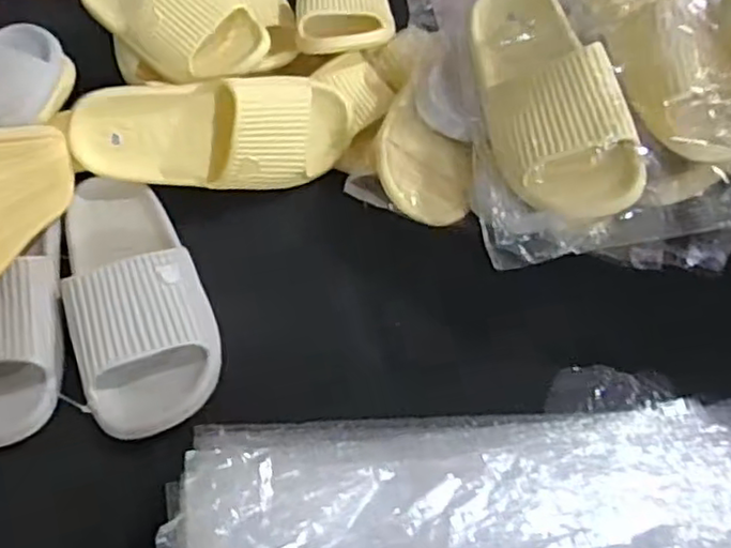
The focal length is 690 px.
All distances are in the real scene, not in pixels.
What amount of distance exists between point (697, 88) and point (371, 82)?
31.5 centimetres

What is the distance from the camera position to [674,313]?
2.228 ft

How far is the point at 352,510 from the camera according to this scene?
419 millimetres

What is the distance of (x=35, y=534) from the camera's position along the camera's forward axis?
0.484 m

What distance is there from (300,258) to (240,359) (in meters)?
0.106

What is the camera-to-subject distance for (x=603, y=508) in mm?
429

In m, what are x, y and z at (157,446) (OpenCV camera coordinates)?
(-0.160, 0.133, 0.525)

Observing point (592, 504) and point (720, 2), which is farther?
point (720, 2)

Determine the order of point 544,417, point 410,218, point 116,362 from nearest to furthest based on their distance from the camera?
1. point 544,417
2. point 116,362
3. point 410,218

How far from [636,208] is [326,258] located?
0.262 meters

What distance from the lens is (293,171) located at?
2.175 feet

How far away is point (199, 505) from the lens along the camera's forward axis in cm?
40.5

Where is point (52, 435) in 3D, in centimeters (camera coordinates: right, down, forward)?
(-23.7, 12.2, 51.2)

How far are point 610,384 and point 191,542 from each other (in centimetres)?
29.8

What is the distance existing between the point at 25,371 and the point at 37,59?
0.909 feet

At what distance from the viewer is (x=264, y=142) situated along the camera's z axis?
635mm

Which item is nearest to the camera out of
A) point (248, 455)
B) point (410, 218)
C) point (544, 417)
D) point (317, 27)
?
point (248, 455)

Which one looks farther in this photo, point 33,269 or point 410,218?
point 410,218

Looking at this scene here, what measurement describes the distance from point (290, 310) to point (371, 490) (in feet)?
0.780

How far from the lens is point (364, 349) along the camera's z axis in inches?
24.32

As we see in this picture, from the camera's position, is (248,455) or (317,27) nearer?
(248,455)

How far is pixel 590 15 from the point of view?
1.984 feet

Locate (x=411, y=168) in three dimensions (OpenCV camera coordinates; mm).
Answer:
(40, -93, 610)
